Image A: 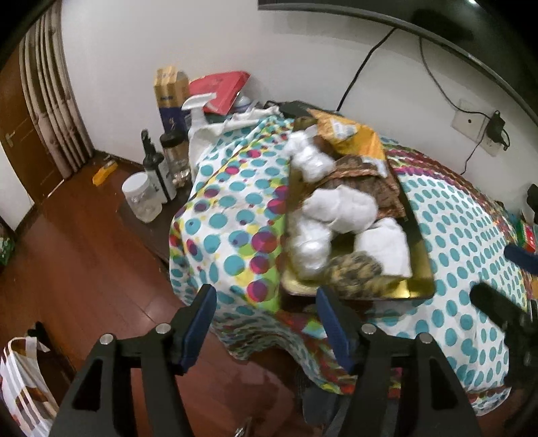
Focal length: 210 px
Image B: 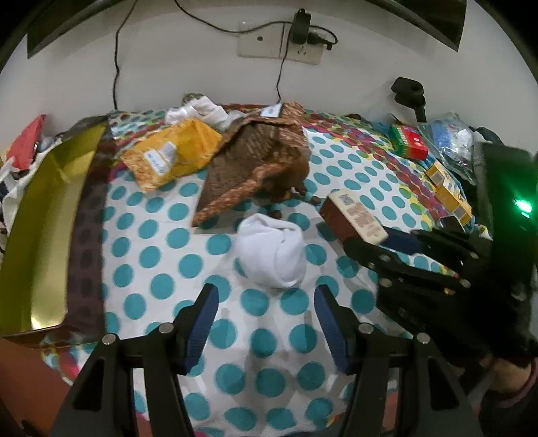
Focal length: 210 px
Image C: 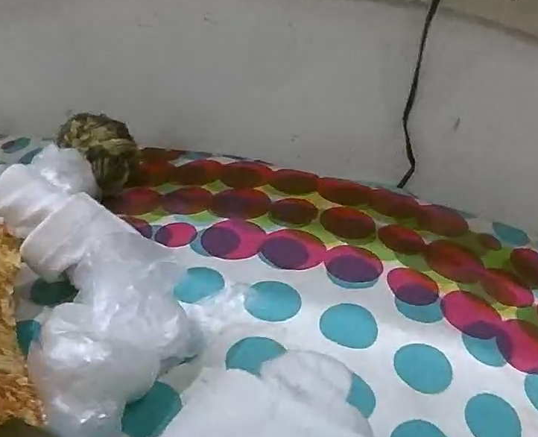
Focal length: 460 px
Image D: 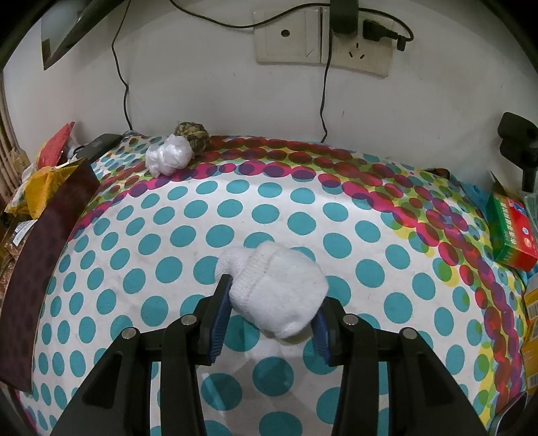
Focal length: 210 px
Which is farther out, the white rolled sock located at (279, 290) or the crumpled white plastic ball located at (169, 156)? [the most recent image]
The crumpled white plastic ball.
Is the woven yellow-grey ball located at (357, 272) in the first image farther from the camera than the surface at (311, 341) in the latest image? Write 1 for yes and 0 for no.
1
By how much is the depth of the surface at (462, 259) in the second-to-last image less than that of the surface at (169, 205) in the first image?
26.3 cm.
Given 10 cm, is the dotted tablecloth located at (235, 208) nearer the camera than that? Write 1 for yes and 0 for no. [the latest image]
0
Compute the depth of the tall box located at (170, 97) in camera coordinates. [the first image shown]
39.9 cm.
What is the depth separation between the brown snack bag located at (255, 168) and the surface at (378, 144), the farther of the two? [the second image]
20.9 cm.
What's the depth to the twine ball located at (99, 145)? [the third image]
23.6 cm.
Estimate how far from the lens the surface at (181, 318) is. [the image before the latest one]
15.0 cm.
